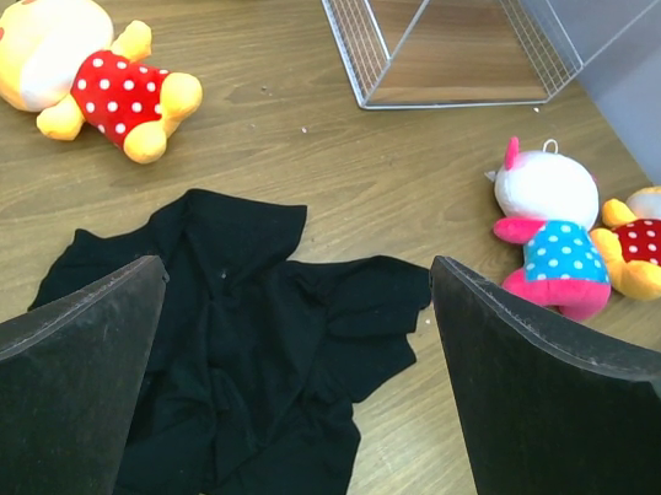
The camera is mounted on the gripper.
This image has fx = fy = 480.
To pass between the toy and the pale pink doll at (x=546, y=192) without going around either, which side of the toy should the fingers skim past, right or left?
(A) right (B) left
A

Which sits closer to the frame's right border: the pale pink doll or the toy?
(A) the toy (B) the pale pink doll
B

